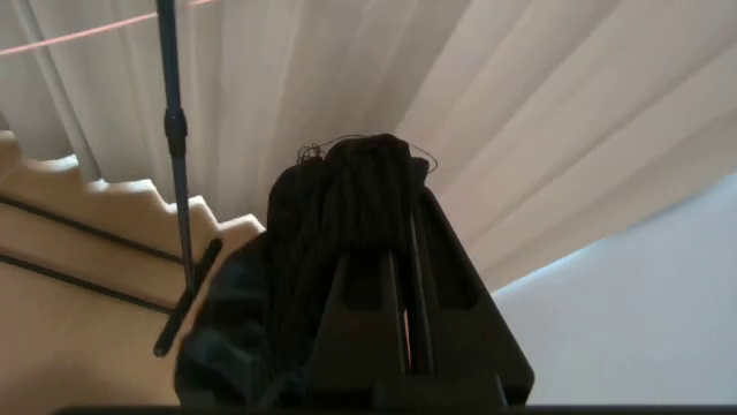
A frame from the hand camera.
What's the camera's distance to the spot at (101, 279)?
45.4 inches
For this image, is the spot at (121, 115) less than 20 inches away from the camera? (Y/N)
N
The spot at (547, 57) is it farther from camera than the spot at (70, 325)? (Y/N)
N
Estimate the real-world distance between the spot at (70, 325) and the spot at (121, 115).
24.2 inches
